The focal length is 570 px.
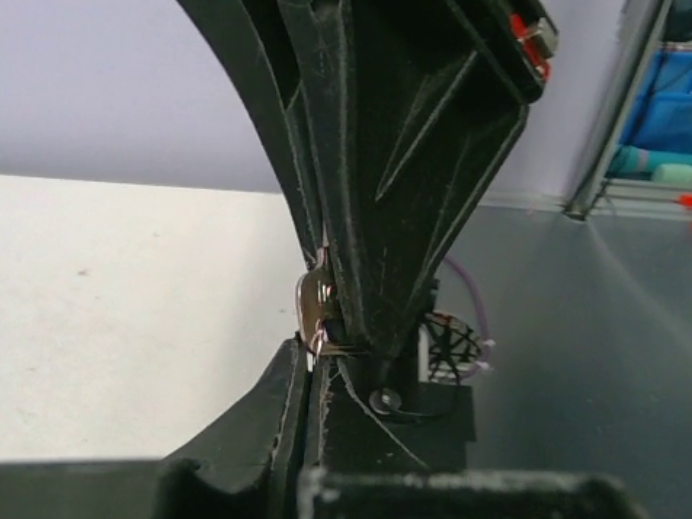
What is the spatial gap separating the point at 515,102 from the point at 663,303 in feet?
2.109

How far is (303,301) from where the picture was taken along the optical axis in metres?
0.137

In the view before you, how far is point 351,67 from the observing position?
0.412 feet

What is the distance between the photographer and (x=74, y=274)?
70.3 centimetres

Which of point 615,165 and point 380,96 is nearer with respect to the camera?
point 380,96

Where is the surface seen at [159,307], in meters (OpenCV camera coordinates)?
(-0.220, 0.057, 0.667)

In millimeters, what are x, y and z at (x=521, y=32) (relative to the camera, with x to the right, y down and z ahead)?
(46, -59, 153)

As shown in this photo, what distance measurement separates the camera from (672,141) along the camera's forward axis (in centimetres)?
93.3

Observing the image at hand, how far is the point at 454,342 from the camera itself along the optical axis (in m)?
0.639

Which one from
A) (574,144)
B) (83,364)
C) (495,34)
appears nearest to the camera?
(495,34)

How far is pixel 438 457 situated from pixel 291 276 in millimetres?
284

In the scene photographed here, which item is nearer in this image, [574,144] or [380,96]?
[380,96]

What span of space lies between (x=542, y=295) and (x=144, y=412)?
1.556 feet

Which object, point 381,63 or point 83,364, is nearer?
point 381,63

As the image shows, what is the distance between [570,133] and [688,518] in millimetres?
470

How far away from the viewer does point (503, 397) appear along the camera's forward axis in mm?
592

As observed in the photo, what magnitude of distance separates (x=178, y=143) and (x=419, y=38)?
74.8 centimetres

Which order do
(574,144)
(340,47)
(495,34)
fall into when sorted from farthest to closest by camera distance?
(574,144) > (495,34) > (340,47)

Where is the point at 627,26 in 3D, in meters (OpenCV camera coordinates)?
(0.310, -0.256, 0.647)

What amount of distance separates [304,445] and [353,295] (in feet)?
0.172

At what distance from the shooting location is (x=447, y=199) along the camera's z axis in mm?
152

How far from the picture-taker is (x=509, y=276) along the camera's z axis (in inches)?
28.21

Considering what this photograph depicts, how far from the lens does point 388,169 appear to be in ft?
0.454
